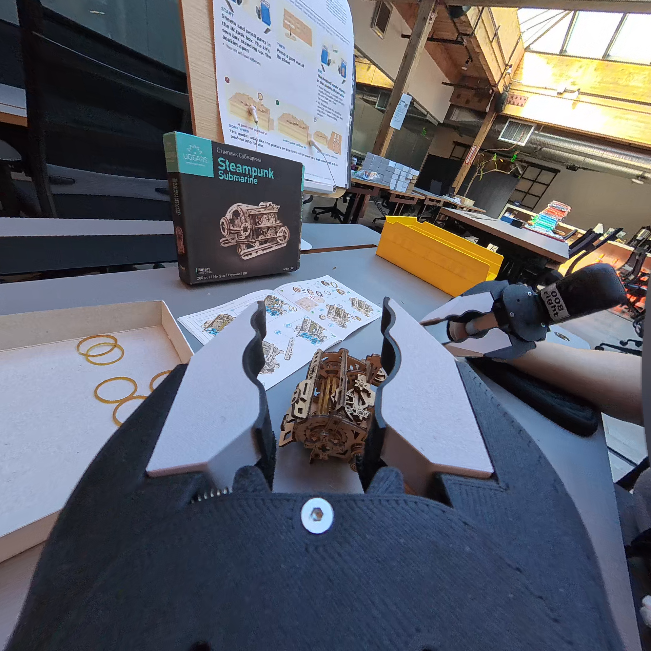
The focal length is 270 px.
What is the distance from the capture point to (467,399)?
7.8 centimetres

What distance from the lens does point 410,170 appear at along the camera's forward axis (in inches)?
133.56

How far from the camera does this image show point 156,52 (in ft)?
9.821

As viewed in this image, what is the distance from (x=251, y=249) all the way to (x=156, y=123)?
3.182 ft

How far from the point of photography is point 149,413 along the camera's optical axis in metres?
0.075

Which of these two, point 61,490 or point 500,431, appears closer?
point 500,431

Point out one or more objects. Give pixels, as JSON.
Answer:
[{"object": "wooden model", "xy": [333, 405]}]

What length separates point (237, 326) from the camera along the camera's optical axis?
11.1 centimetres

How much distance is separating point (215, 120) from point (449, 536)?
48.7 centimetres

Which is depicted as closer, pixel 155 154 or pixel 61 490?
pixel 61 490

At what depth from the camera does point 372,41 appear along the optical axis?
480.1 centimetres

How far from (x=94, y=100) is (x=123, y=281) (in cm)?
90.0

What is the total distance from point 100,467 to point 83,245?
1.466 feet

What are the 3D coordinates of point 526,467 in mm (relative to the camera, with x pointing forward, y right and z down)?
(61, 45, 32)

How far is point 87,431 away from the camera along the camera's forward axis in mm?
195

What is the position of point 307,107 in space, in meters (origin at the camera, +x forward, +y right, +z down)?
(0.476, -0.032, -0.380)

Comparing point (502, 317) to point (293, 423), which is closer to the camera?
point (293, 423)

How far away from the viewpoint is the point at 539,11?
479.1 cm
